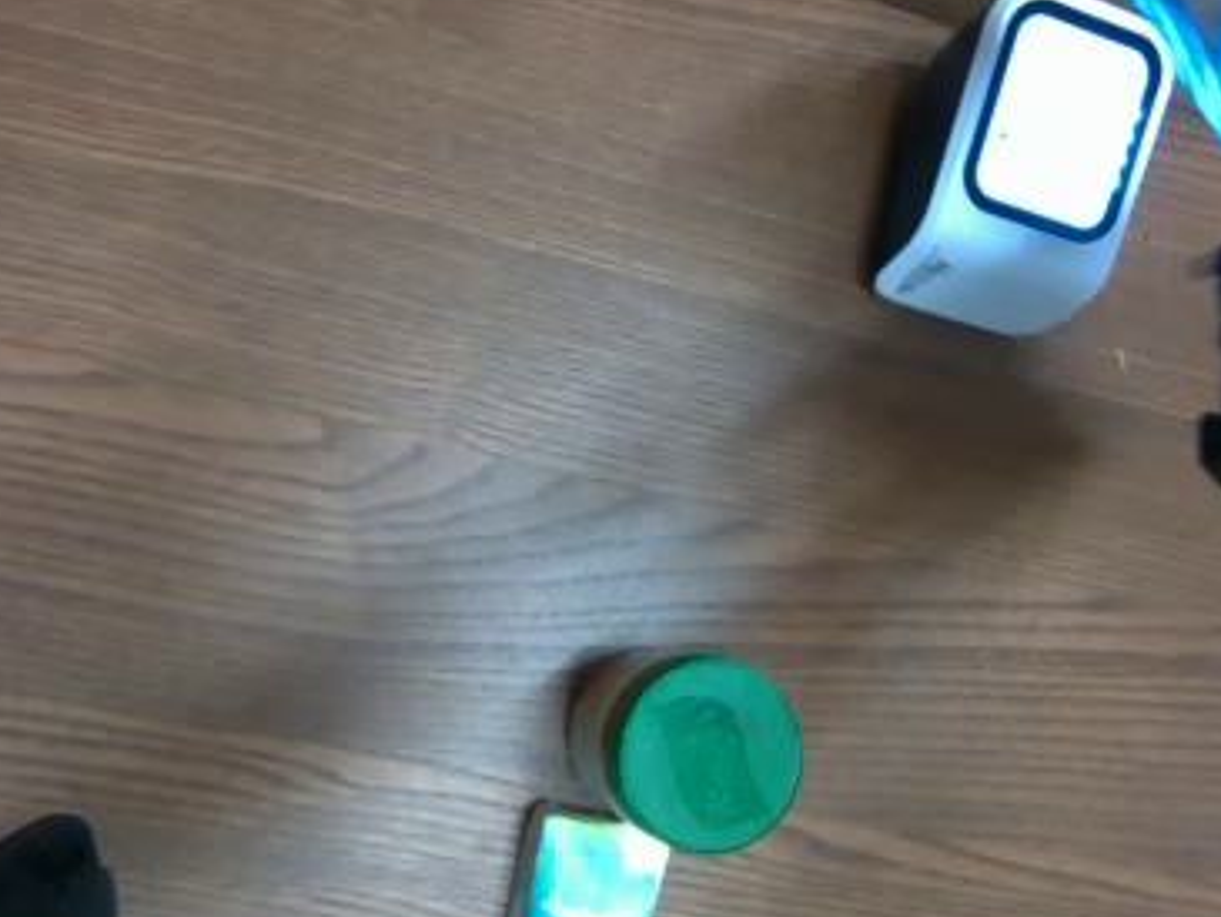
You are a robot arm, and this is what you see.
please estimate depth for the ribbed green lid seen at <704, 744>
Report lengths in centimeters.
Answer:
The camera is 36.7 cm from the ribbed green lid seen at <704, 744>.
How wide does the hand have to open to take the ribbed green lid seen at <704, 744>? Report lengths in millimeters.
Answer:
About 68 mm across.
